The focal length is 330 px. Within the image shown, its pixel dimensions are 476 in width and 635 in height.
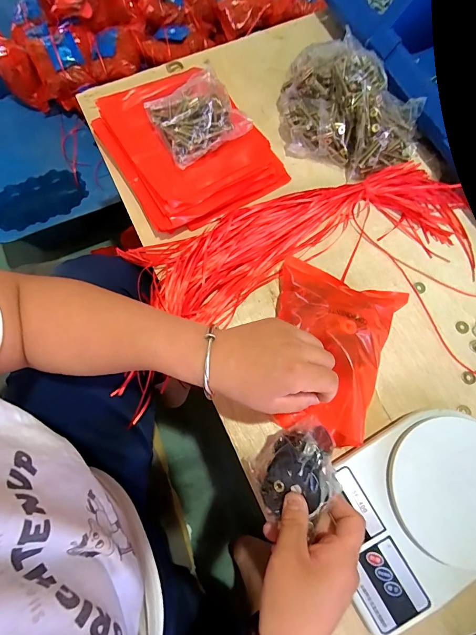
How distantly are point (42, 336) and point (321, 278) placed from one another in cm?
30.1

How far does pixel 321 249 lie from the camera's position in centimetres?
44.4

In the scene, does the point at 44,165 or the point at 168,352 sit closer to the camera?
the point at 168,352

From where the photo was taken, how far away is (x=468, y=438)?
1.110 ft

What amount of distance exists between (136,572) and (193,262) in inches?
12.51

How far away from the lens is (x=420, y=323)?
0.413 metres

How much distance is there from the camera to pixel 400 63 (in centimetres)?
48.4

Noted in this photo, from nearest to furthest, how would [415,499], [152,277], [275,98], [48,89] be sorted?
[415,499], [152,277], [275,98], [48,89]

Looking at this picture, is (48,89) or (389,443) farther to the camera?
(48,89)

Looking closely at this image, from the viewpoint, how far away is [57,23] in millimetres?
783

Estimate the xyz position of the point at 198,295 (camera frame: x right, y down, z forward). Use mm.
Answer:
(-49, -27, 410)

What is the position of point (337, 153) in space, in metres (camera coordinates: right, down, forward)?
(0.139, -0.230, 0.466)

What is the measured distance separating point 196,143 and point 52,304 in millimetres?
275

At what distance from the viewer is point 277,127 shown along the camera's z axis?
499 mm

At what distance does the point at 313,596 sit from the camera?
24.2 cm

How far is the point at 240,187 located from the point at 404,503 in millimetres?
408

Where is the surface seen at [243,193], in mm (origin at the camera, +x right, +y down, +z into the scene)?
(7, -167, 444)

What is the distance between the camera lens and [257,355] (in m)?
0.277

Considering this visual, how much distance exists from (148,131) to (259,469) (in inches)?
18.02

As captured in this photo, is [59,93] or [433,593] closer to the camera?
[433,593]

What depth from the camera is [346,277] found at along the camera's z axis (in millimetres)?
429

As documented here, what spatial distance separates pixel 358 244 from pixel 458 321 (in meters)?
0.157

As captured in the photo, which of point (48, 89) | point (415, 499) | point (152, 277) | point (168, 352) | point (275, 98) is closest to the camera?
point (168, 352)
